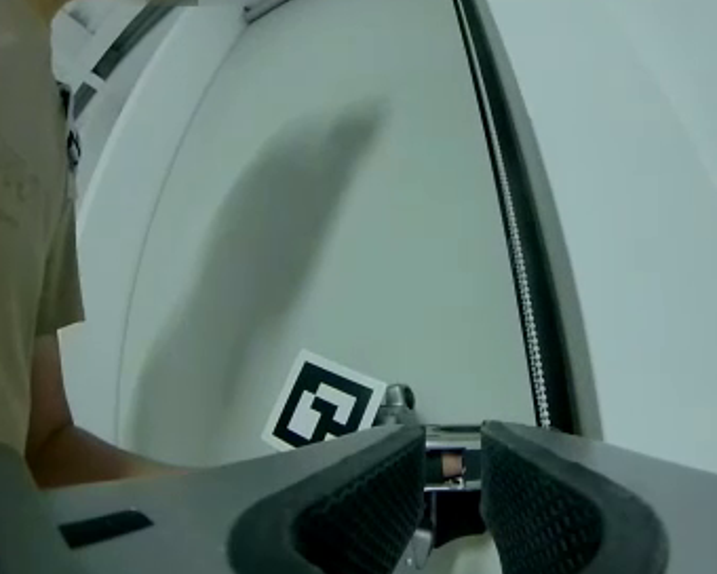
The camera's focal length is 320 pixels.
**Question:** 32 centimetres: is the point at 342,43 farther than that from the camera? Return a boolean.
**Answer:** True

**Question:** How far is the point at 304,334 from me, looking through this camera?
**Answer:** ~37.9 centimetres

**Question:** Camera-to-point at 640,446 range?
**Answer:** ~9.2 centimetres

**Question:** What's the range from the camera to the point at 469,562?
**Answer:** ~21.2 centimetres

